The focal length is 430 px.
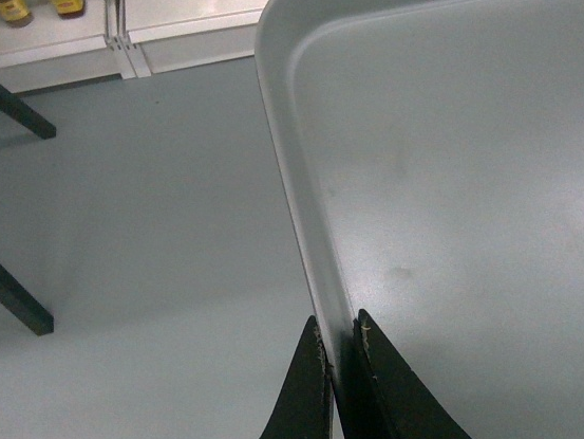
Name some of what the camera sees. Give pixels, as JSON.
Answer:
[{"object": "floor", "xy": [133, 245]}]

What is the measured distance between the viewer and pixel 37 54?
1133 millimetres

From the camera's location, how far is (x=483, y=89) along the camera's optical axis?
128 millimetres

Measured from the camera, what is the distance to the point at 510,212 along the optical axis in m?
0.11

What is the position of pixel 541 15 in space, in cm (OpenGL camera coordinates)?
(8.2, 6.8, -14.0)

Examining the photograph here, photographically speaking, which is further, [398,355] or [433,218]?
[433,218]

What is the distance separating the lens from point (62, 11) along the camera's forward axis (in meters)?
1.14

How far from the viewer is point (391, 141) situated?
12.3 centimetres

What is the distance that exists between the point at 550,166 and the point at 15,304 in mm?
983

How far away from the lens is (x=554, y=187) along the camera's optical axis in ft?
0.38

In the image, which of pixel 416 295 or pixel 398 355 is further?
pixel 416 295

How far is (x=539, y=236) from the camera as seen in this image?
108mm

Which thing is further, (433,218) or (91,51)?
(91,51)

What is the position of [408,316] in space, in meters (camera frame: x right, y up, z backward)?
(0.028, -0.023, -0.101)

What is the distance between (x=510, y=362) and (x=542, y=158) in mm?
58

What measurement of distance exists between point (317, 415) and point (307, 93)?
9.4 centimetres

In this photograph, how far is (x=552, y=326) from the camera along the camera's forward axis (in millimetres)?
101
